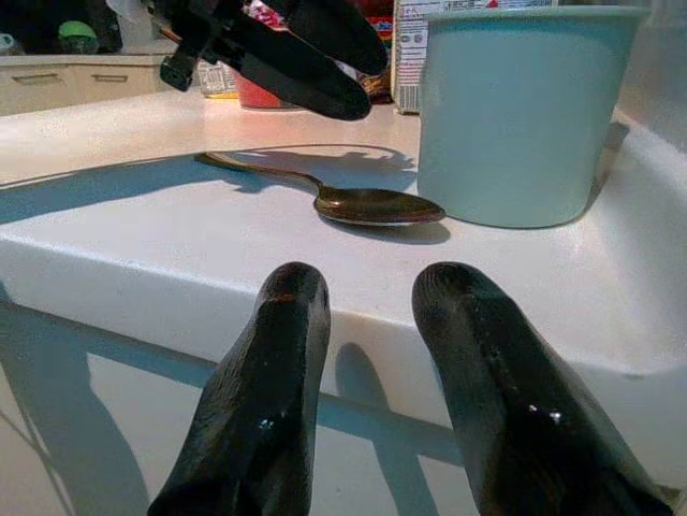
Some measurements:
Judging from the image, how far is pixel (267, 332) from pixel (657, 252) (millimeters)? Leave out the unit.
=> 123
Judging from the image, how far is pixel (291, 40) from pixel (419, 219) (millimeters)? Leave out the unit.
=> 109
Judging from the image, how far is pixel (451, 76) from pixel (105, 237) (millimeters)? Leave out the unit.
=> 154
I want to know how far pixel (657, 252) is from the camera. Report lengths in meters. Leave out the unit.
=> 0.13
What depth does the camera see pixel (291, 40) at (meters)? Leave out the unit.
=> 0.20
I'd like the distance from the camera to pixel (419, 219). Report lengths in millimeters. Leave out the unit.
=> 167
